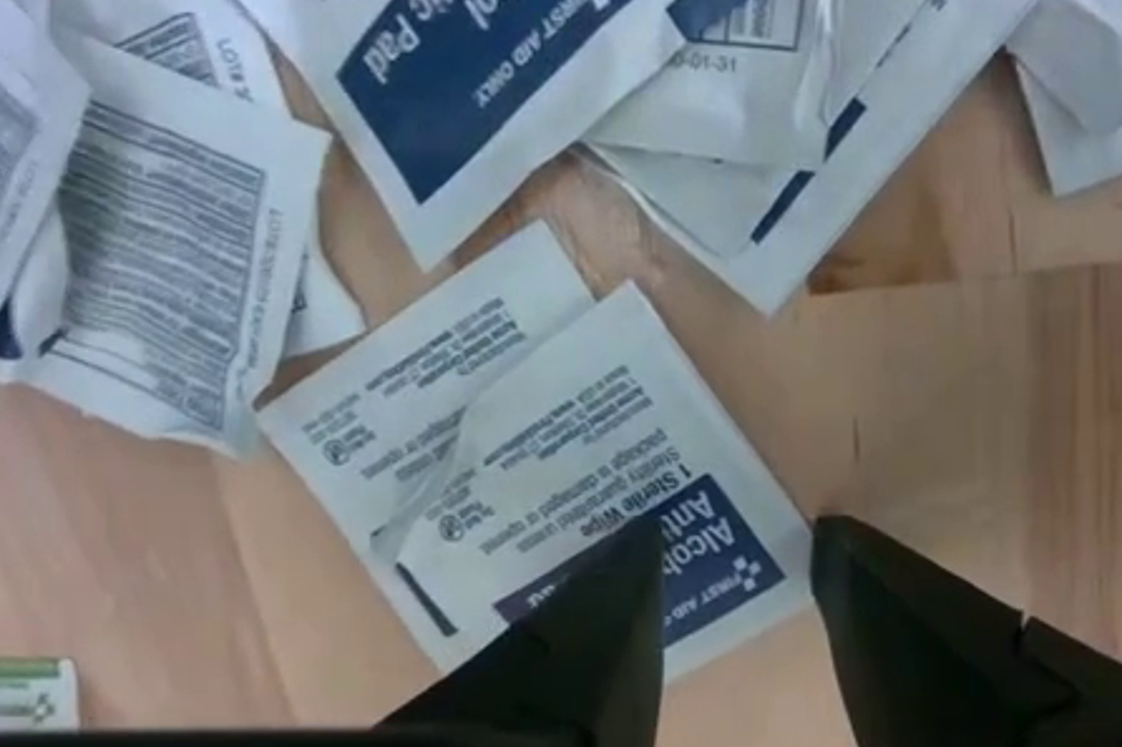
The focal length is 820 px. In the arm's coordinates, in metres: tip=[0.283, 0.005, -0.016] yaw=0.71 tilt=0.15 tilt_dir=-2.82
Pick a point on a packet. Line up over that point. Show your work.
Packet: pixel (599, 438)
Where the gripper would land: (764, 559)
Error right in the picture: about -0.022 m
Error up in the picture: about 0.016 m
Picture right, in the arm's axes = (cos(yaw), sin(yaw)) = (cos(0.71), sin(0.71)) = (0.758, 0.652)
Picture up, in the arm's axes = (-sin(yaw), cos(yaw)) = (-0.652, 0.758)
Move = error right * picture right + error up * picture up = -0.022 * (0.758, 0.652) + 0.016 * (-0.652, 0.758) = (-0.027, -0.002) m
Goal = tip + move = (0.283, 0.005) + (-0.027, -0.002) = (0.256, 0.003) m
Length of the move = sqrt((-0.027)^2 + (-0.002)^2) = 0.027 m
Already lined up (within 0.02 m)? 0.027 >= 0.02, so no
